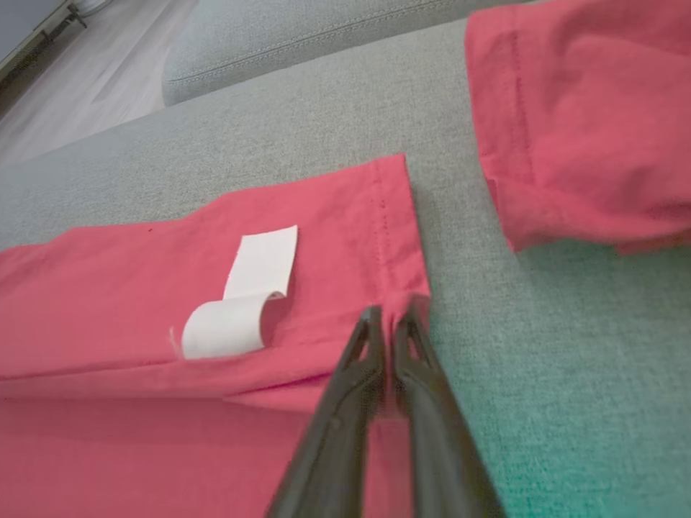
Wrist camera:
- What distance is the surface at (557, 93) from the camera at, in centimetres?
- 11.5 centimetres
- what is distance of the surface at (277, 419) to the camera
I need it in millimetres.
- 118 millimetres
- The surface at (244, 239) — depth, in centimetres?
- 15.6 centimetres
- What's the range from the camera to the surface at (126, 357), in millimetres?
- 133 millimetres
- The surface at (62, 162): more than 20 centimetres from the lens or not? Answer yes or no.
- yes
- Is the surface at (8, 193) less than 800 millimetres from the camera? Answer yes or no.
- yes
